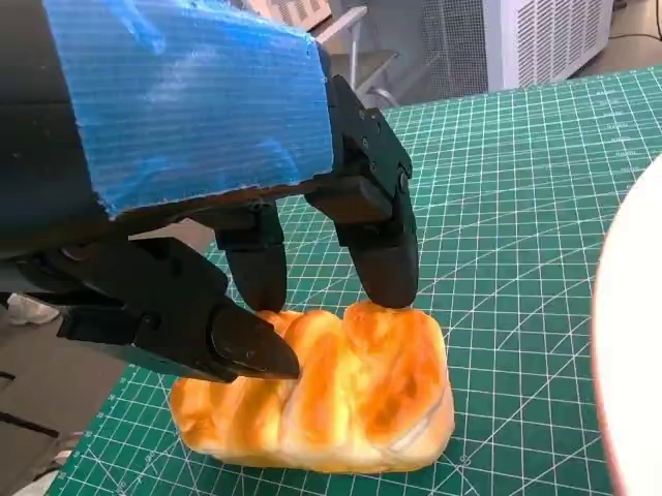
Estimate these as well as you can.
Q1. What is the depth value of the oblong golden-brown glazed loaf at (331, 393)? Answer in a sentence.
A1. It's roughly 13.4 centimetres from the lens.

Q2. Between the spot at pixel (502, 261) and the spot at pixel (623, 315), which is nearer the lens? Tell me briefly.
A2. Should be the spot at pixel (623, 315).

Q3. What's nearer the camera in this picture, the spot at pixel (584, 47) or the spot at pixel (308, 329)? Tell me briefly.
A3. Closer: the spot at pixel (308, 329)

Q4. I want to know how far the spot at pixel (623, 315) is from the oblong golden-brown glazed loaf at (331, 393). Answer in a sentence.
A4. They're about 8.8 centimetres apart.

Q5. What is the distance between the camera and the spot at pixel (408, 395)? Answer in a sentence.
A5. I'd say 13.0 centimetres.

